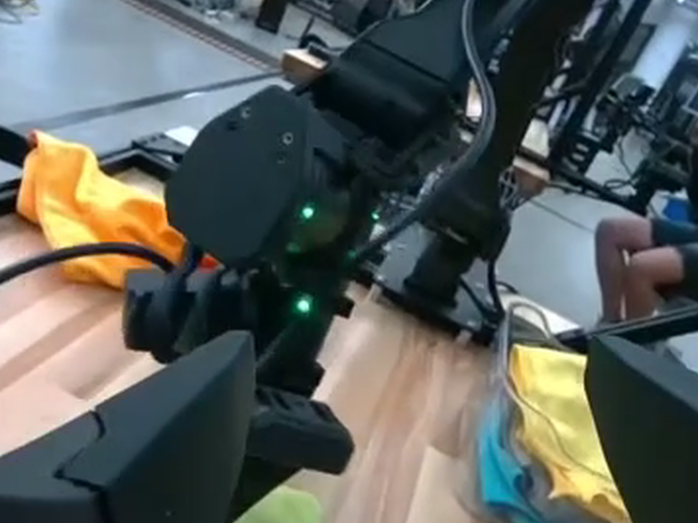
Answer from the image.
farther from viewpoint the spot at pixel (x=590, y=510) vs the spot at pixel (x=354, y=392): The spot at pixel (x=354, y=392).
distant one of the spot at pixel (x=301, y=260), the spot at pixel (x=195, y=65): The spot at pixel (x=195, y=65).
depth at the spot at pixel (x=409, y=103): 29.3 cm.
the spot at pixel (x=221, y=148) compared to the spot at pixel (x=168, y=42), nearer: The spot at pixel (x=221, y=148).
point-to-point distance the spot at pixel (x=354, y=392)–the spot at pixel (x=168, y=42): 421.4 cm.
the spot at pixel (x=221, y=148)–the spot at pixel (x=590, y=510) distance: 35.4 cm.
